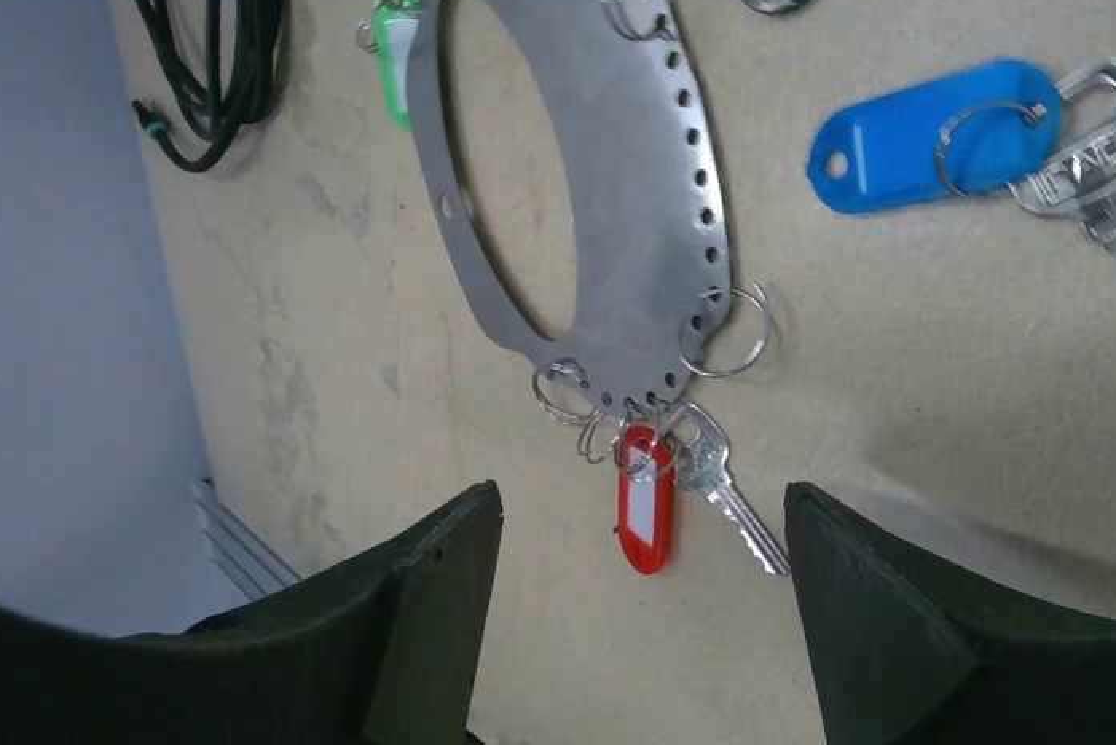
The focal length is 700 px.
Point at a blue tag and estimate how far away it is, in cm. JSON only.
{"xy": [871, 158], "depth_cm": 14.0}
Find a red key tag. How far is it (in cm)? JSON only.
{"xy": [646, 493], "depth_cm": 20.8}
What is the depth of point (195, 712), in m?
0.050
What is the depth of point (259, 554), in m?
0.521
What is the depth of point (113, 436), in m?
0.535
